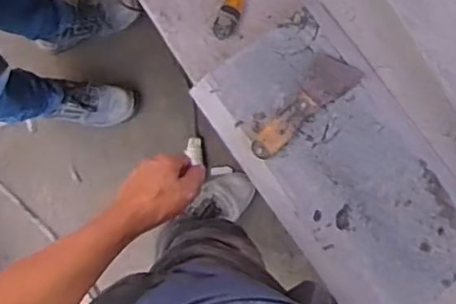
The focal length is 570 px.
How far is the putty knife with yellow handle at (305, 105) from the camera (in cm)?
74.4
